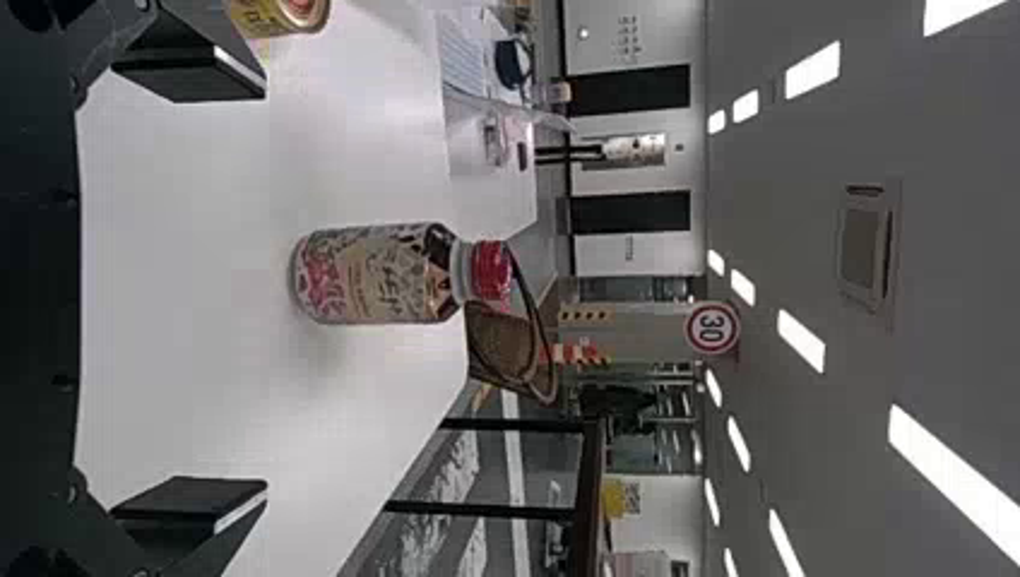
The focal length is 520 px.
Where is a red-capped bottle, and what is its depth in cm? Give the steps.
Position in the image: (390, 272)
Edge pixels: (292, 278), (508, 268)
Apparent size = sqrt((508 - 292)**2 + (278 - 268)**2) = 216 px
Actual size ~ 13.4 cm
Depth = focal length * actual size / apparent size = 520 * 13.4 / 216 = 32.3 cm
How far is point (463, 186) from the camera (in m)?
1.068
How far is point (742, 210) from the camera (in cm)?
682.6
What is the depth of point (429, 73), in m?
0.587
